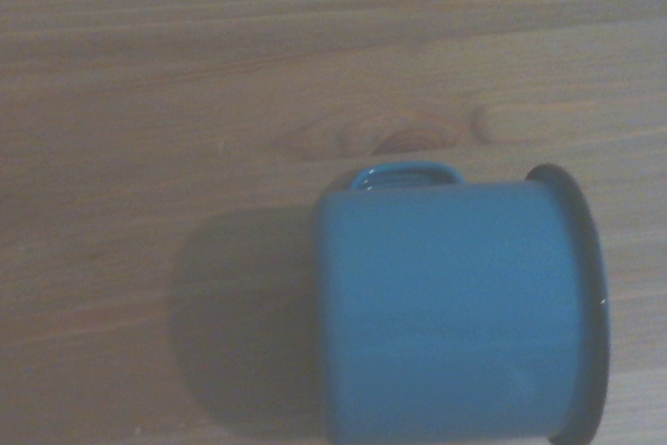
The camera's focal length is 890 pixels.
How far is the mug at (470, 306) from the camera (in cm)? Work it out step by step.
Real size ~ 8.0 cm
Edges: (319, 306), (606, 306)
Size in pixels = 606 - 319 = 287 px
Depth = focal length * real size / size in pixels = 890 * 8.0 / 287 = 24.8 cm
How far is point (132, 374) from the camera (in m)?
0.32
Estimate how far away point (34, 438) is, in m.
0.31
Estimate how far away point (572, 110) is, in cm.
36.5
